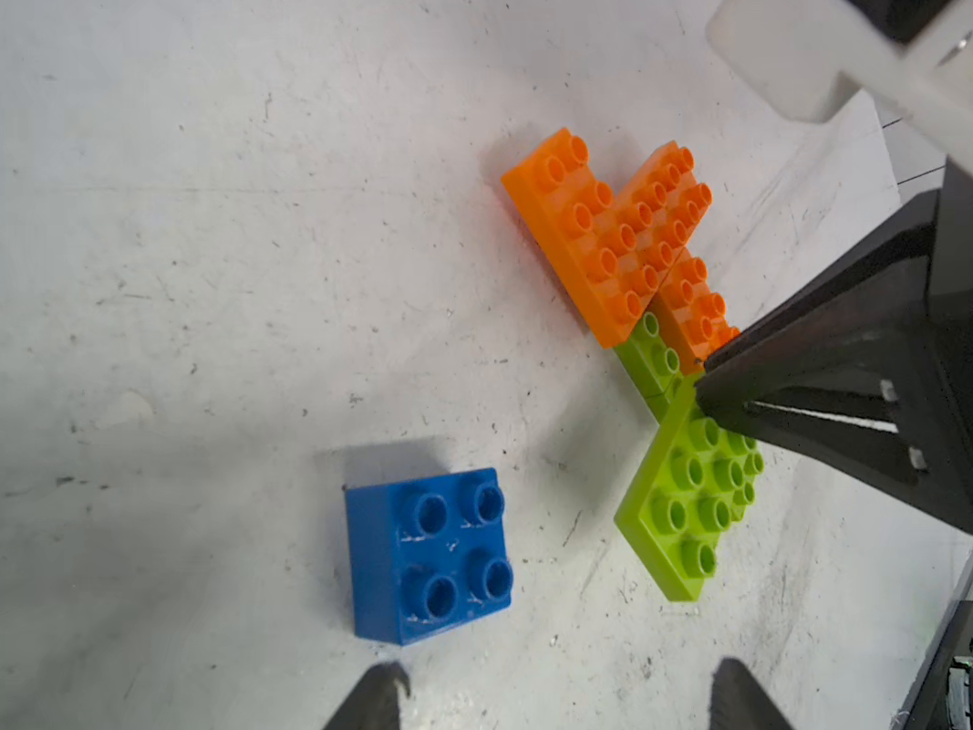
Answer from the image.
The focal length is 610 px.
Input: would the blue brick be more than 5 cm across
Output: No.
